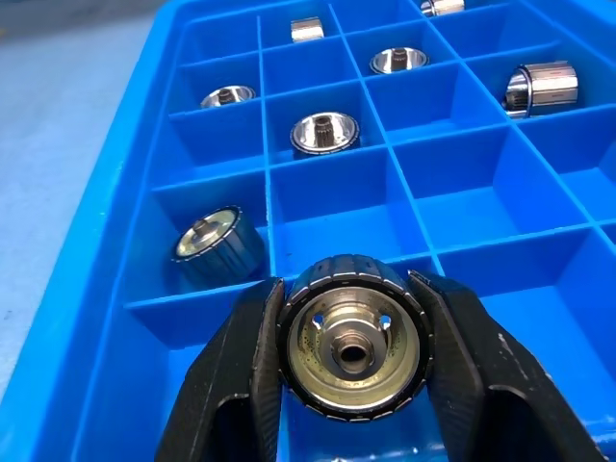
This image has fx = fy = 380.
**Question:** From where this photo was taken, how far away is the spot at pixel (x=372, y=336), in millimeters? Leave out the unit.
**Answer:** 86

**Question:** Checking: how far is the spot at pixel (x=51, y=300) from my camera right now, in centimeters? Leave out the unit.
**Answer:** 9.9

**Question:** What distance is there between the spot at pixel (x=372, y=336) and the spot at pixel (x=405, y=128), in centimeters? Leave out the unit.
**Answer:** 15.6

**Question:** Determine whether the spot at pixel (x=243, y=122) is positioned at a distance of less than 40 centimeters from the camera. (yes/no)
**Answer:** Yes.

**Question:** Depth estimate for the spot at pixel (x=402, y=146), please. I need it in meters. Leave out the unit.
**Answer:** 0.155

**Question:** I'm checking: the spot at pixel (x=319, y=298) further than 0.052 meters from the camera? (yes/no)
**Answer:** Yes.

